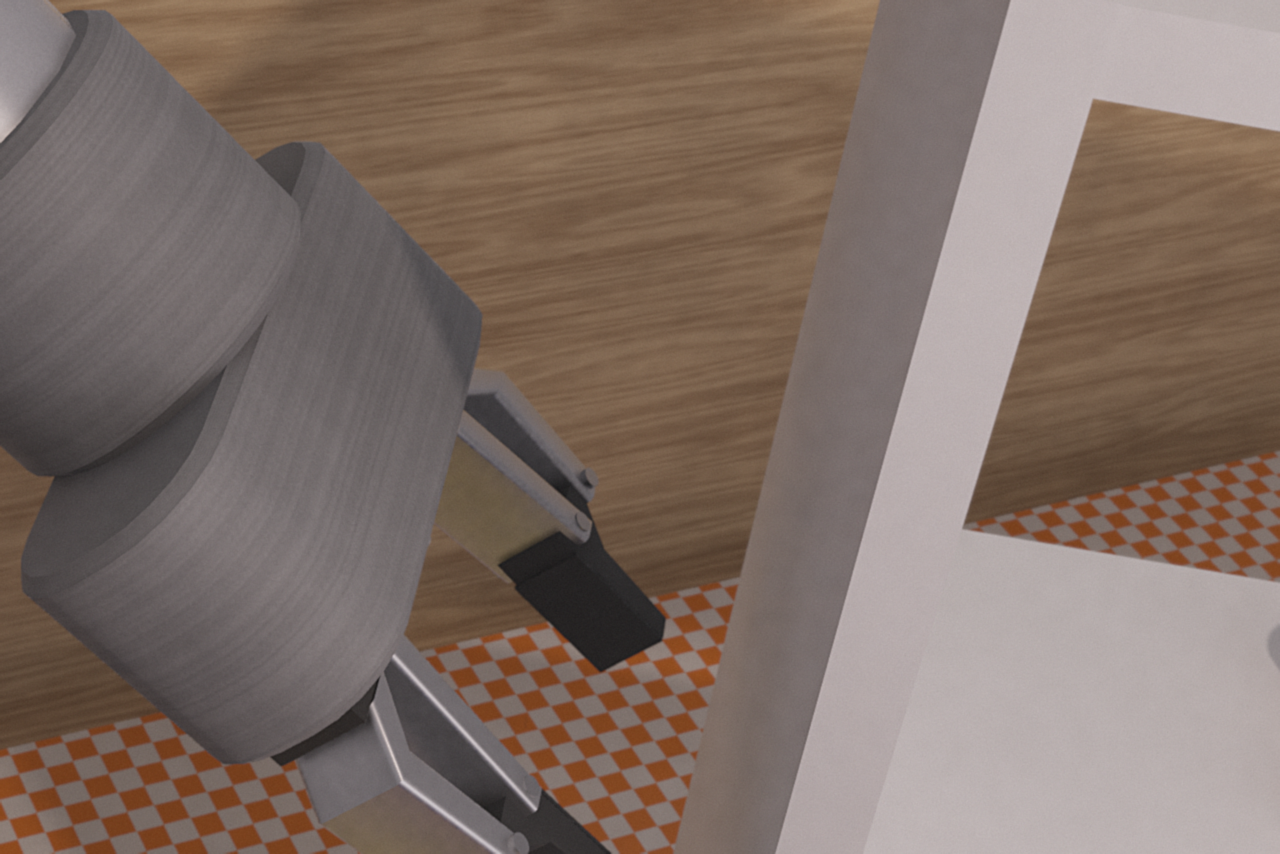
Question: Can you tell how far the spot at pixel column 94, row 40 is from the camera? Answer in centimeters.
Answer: 47.1

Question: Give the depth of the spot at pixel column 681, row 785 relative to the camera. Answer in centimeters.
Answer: 87.5

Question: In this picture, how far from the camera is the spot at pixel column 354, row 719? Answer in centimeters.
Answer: 48.4

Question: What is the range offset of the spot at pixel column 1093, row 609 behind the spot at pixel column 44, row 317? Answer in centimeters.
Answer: 15.0

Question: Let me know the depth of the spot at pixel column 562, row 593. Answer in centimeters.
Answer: 58.1

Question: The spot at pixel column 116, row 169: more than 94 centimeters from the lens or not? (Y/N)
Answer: N

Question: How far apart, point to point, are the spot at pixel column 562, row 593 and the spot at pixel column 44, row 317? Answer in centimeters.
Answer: 15.7

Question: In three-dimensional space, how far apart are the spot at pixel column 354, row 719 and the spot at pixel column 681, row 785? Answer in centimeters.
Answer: 40.2

